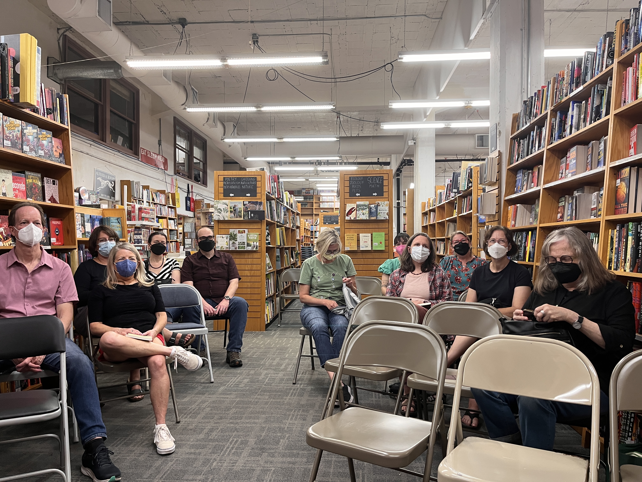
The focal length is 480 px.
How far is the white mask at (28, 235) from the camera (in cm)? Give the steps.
Opposite edges: (17, 234), (43, 234)
Real span ≈ 13.6 cm
Span in pixels = 43 - 17 = 26 px
Depth = focal length × real span / span in pixels = 480 × 13.6 / 26 = 251.1 cm
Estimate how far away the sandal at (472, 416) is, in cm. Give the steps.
Opposite edges: (471, 410), (471, 429)
Real span ≈ 11.7 cm
Span in pixels = 429 - 410 = 19 px
Depth = focal length × real span / span in pixels = 480 × 11.7 / 19 = 295.6 cm
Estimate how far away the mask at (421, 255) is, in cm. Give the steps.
Opposite edges: (410, 253), (429, 253)
Real span ≈ 14.3 cm
Span in pixels = 429 - 410 = 19 px
Depth = focal length × real span / span in pixels = 480 × 14.3 / 19 = 361.3 cm
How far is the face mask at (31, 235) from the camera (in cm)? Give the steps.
Opposite edges: (18, 230), (39, 242)
Real span ≈ 12.9 cm
Span in pixels = √((39 - 18)² + (242 - 230)²) = 24 px
Depth = focal length × real span / span in pixels = 480 × 12.9 / 24 = 258.0 cm
